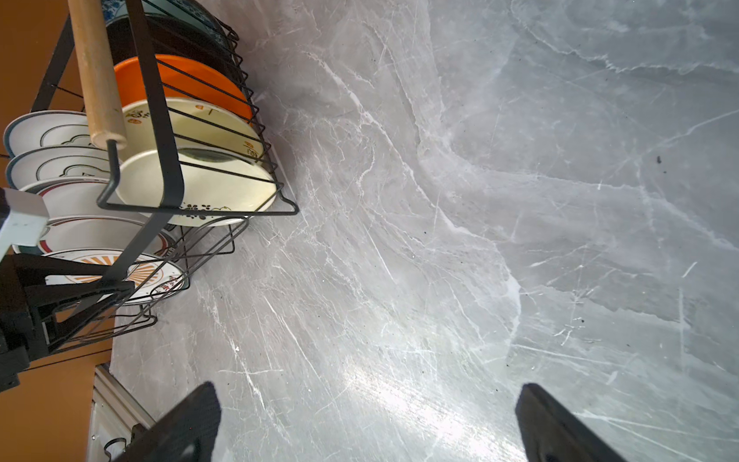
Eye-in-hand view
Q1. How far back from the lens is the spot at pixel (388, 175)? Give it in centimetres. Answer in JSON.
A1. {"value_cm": 30.4}

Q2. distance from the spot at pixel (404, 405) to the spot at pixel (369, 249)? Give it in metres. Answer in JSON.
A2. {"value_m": 0.146}

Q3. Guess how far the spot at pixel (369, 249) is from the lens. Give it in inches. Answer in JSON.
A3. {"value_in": 12.3}

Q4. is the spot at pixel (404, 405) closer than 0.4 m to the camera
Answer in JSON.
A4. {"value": true}

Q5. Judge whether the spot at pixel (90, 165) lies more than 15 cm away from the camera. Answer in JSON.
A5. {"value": true}

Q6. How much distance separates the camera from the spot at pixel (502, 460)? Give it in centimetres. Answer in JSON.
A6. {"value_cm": 24.1}

